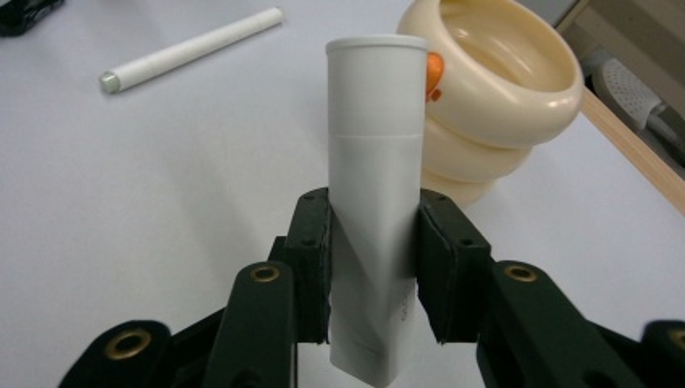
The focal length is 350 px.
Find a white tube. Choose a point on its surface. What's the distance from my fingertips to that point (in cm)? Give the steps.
Where the fingertips would meet: at (369, 220), depth ≈ 11.2 cm
White tube: at (377, 63), depth ≈ 7.7 cm
Forward = object depth − fingertip depth = 7.7 − 11.2 = -3.5 cm
Right of the fingertips ≈ -0.1 cm
Down from the fingertips ≈ -3.7 cm
Straight-line distance = √(forward² + right² + down²) = √((-3.5)² + (-0.1)² + (-3.7)²) = 5.1 cm
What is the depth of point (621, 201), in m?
0.295
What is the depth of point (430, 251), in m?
0.084
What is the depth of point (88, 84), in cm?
20.8
